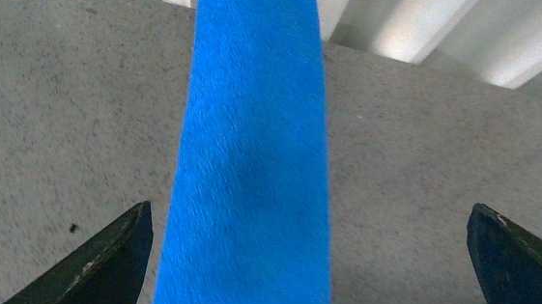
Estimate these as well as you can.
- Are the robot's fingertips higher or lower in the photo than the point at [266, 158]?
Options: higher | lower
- lower
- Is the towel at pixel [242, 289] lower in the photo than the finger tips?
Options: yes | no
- yes
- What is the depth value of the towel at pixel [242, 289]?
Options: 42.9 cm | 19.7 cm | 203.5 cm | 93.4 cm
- 19.7 cm
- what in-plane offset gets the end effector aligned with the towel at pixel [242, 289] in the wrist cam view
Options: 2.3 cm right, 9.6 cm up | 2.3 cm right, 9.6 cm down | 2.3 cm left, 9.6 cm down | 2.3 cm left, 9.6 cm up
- 2.3 cm left, 9.6 cm down
